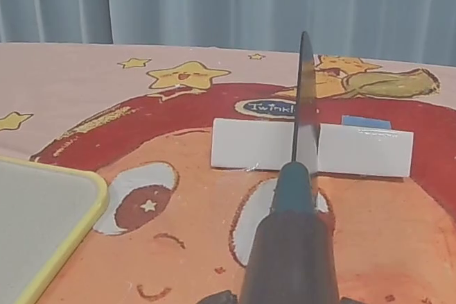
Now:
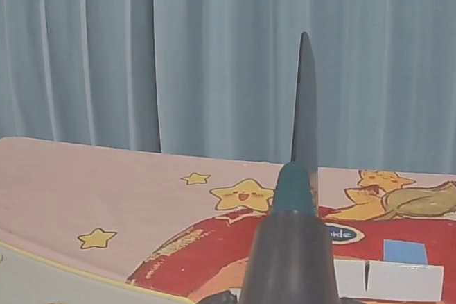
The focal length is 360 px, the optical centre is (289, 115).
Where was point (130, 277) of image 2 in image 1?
[36, 155]
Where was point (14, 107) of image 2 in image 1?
out of view
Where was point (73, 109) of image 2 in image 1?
[23, 23]
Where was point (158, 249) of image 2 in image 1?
[75, 127]
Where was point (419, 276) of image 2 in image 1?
[383, 150]
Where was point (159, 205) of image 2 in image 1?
[87, 87]
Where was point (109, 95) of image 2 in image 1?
[59, 4]
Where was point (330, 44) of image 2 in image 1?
out of view
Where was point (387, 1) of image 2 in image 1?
out of view
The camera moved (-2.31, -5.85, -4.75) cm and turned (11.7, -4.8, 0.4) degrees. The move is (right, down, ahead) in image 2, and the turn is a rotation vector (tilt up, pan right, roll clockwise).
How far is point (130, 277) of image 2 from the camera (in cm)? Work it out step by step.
Match in image 1: (36, 155)
Lens distortion: too large to triangulate
Estimated depth ≈ 25.7 cm
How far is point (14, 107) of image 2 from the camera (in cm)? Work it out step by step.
Match in image 1: out of view, so can't triangulate
Estimated depth ≈ 115.9 cm
